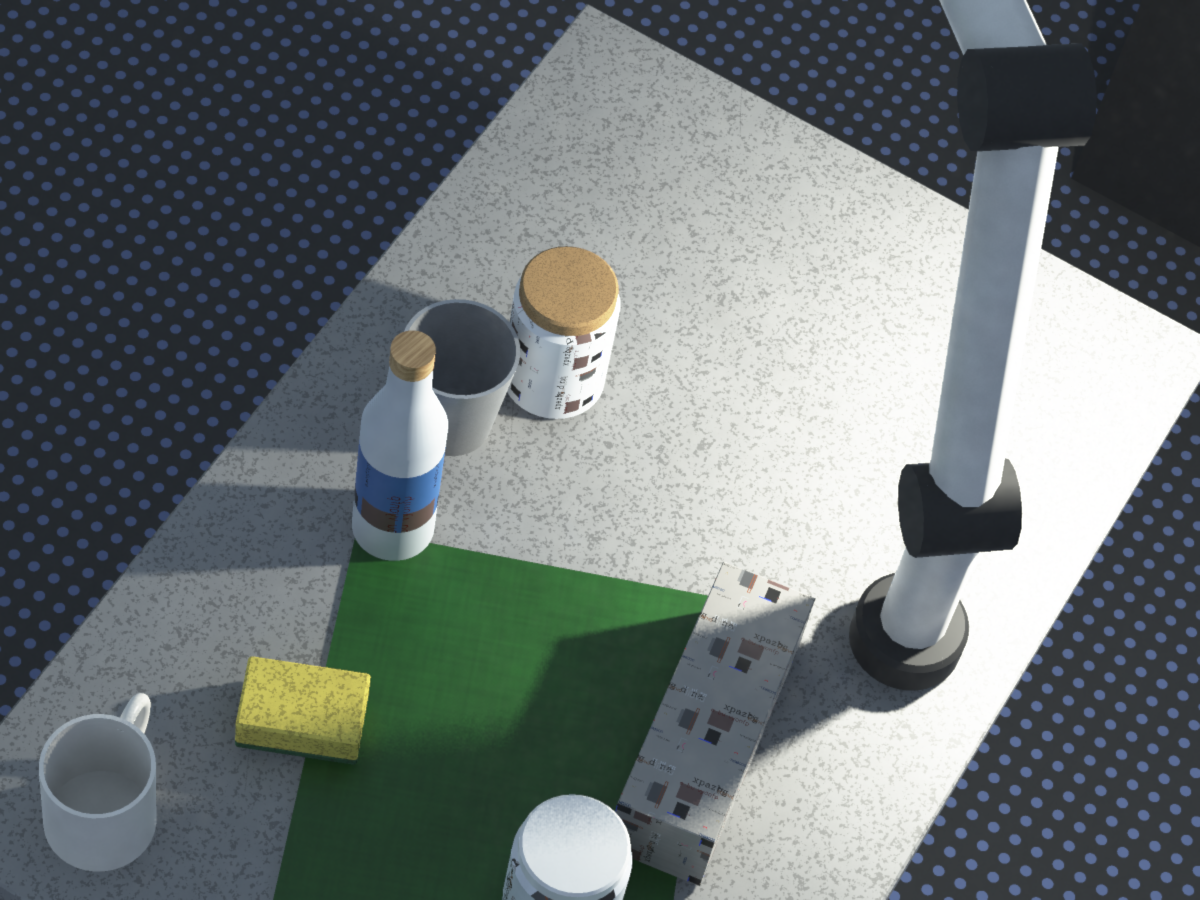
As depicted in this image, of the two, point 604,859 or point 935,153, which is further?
point 935,153

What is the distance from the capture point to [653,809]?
2.133 meters

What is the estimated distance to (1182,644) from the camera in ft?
10.505

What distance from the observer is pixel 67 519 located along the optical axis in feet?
10.278

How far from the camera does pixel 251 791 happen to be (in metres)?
2.189

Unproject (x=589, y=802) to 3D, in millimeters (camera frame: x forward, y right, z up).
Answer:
(2106, -7, -233)

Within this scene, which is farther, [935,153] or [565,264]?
[935,153]

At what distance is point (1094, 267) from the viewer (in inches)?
135.45

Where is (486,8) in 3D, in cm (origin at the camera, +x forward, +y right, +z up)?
(353.5, -12.6, 49.1)

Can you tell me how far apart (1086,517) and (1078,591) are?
2.786ft

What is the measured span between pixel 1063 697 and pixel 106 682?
123.5cm

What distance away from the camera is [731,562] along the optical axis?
233.0 centimetres

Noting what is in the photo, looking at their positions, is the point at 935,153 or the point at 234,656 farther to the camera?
the point at 935,153

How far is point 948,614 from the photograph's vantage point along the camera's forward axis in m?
2.237

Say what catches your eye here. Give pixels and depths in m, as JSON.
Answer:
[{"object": "jar", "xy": [569, 853], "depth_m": 2.085}, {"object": "sponge", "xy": [302, 710], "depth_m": 2.186}]

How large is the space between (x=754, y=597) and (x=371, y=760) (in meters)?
0.290

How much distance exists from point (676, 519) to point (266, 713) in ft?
1.157

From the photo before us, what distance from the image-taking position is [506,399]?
2.382 meters
